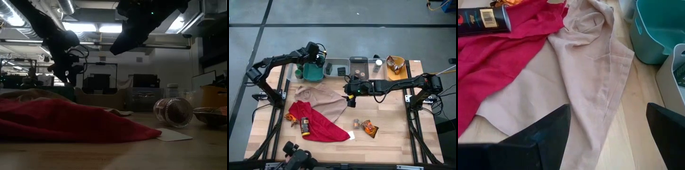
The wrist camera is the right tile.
**Question:** Report the distance the red cloth at (485, 61) lies ahead of the fingertips along the gripper's heading.
**Answer:** Moving straight along its axis, the tool tip reaches the level of the red cloth at (485, 61) after 6.9 inches.

**Question:** how much do i slide the jaws over and up or down so they're lined up on the dark canister at (476, 21)
**Answer:** For the TCP to aim directly at the dark canister at (476, 21), the required in-plane correction is 8.7 inches to the left and 2.6 inches up.

**Question:** What forward advance puts the fingertips level with the white bin at (665, 78)?
**Answer:** To be level with the white bin at (665, 78), the gripper must still advance 7.3 inches.

**Question:** Fingertips to the tan cloth at (585, 71): how far?
**Answer:** Distance from the claw tips to the tan cloth at (585, 71) is estimated at 8.0 inches.

**Question:** Would a 15 inches advance of the TCP along its approach vector fall short of the dark canister at (476, 21)?
**Answer:** Nope

**Question:** Align with the red cloth at (485, 61): left or right?
**Answer:** Horizontally, the red cloth at (485, 61) is offset from the gripper to the left.

**Question:** Is the white bin at (665, 78) positioned to the left or right of the gripper in this frame?
**Answer:** The white bin at (665, 78) is positioned to the gripper's right.

